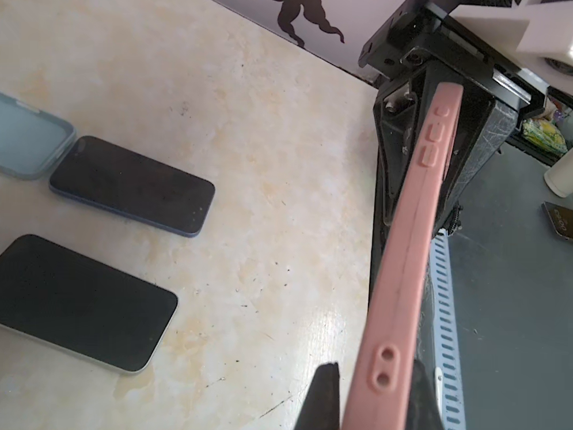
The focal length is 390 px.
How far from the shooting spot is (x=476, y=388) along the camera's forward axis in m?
0.47

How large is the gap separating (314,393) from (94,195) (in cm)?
39.8

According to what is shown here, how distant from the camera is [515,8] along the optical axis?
0.476 ft

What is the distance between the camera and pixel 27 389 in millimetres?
345

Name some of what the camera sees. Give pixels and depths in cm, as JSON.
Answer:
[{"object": "pink phone case", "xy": [402, 249], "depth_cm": 8.9}]

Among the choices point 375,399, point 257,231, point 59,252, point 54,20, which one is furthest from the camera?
point 54,20

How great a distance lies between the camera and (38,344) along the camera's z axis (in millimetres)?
361

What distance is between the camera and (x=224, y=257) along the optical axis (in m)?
0.45

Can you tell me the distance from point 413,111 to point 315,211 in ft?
1.05

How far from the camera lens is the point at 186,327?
0.40 meters

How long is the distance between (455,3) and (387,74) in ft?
0.18

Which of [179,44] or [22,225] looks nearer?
[22,225]

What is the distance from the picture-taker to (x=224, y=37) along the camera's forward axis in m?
0.65

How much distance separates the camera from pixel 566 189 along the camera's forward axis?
772 mm

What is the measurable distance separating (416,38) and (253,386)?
0.33m

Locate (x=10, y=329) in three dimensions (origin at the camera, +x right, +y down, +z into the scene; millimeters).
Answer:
(-210, 80, 360)

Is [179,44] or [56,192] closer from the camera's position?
[56,192]

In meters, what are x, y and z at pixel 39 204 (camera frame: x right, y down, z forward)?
(-0.227, -0.013, 0.415)
